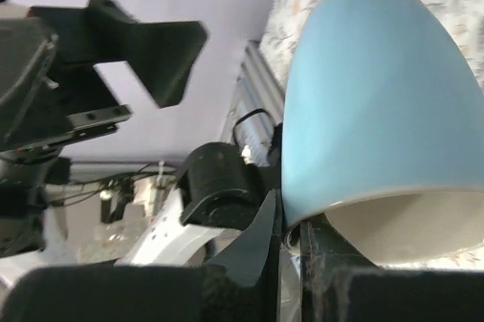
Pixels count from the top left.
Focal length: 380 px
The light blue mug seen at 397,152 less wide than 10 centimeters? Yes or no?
yes
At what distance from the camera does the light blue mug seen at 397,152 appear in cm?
roughly 10.3 centimeters
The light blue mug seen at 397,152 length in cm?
roughly 11.5 centimeters
